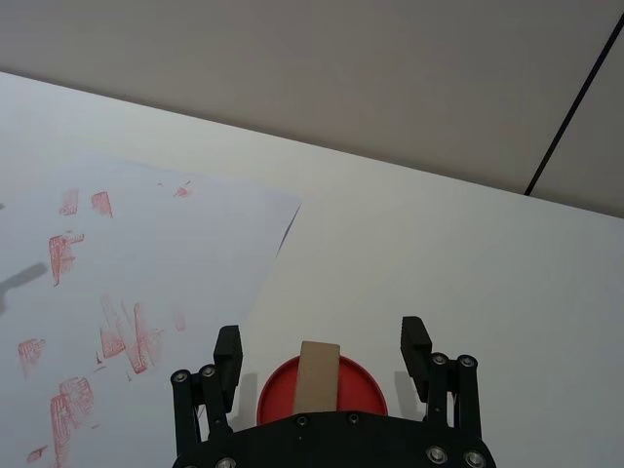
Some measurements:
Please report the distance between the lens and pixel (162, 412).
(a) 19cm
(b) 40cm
(a) 19cm
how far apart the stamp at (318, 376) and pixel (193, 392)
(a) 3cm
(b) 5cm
(b) 5cm
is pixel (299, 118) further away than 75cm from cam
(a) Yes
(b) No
(b) No
